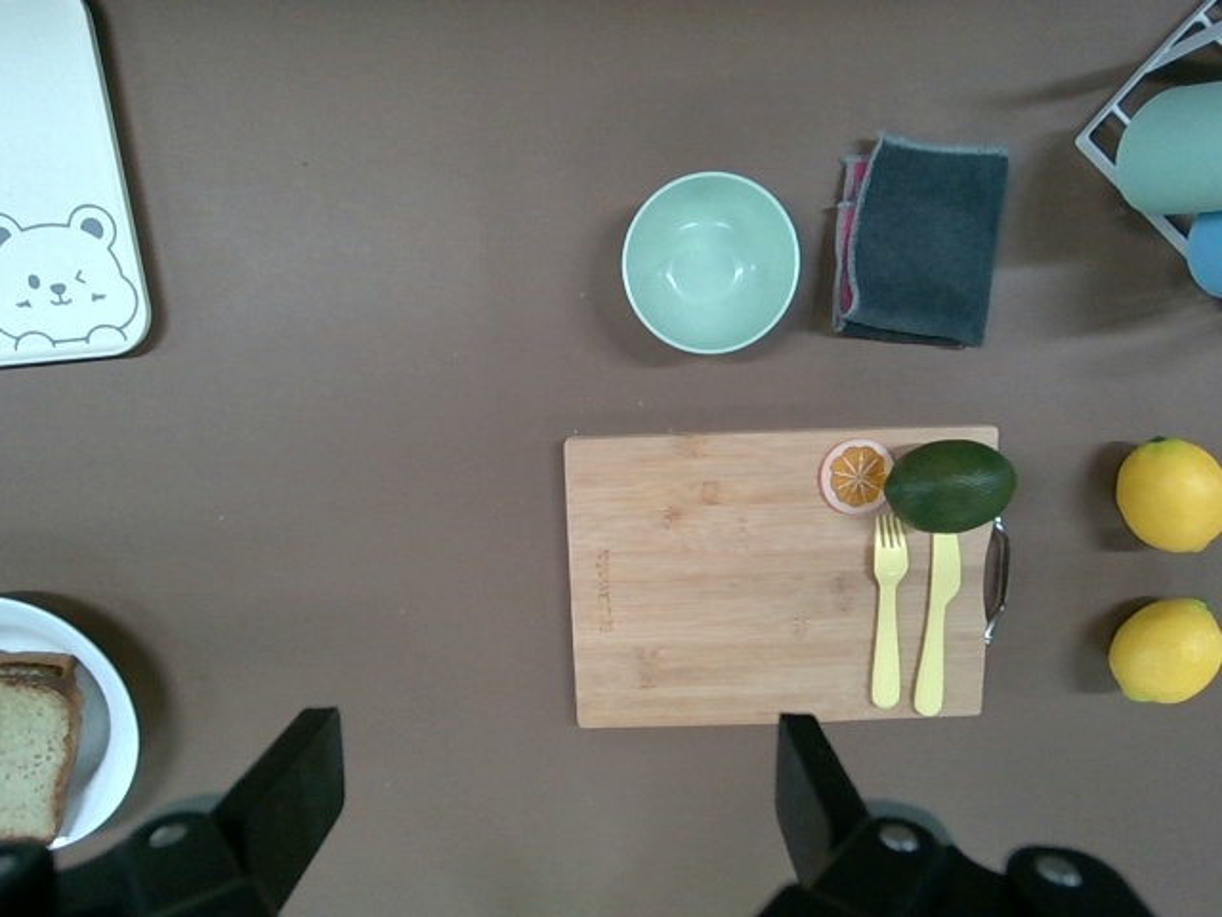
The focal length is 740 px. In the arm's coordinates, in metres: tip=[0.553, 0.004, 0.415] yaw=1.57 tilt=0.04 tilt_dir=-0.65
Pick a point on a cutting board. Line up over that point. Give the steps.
Cutting board: pixel (722, 587)
Spot straight below the gripper: (608, 461)
Gap right in the picture ≈ 0.087 m
Gap up in the picture ≈ -0.101 m
Picture right, in the arm's axes = (cos(yaw), sin(yaw)) = (cos(1.57), sin(1.57)) = (0.001, 1.000)
Picture up, in the arm's axes = (-sin(yaw), cos(yaw)) = (-1.000, 0.001)
Move = gap right * picture right + gap up * picture up = 0.087 * (0.001, 1.000) + (-0.101) * (-1.000, 0.001) = (0.101, 0.087) m
Target = tip + move = (0.553, 0.004) + (0.101, 0.087) = (0.654, 0.091) m
Distance to move = sqrt(0.101^2 + 0.087^2) = 0.133 m
Lined up already (within 0.02 m)? 0.133 >= 0.02, so no
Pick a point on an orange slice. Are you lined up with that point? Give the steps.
Orange slice: pixel (854, 469)
Spot straight below the gripper: (608, 461)
Gap right in the picture ≈ 0.185 m
Gap up in the picture ≈ -0.008 m
Picture right, in the arm's axes = (cos(yaw), sin(yaw)) = (cos(1.57), sin(1.57)) = (0.001, 1.000)
Picture up, in the arm's axes = (-sin(yaw), cos(yaw)) = (-1.000, 0.001)
Move = gap right * picture right + gap up * picture up = 0.185 * (0.001, 1.000) + (-0.008) * (-1.000, 0.001) = (0.008, 0.185) m
Target = tip + move = (0.553, 0.004) + (0.008, 0.185) = (0.561, 0.189) m
Distance to move = sqrt(0.008^2 + 0.185^2) = 0.185 m
Lined up (within 0.02 m)? 0.185 >= 0.02, so no
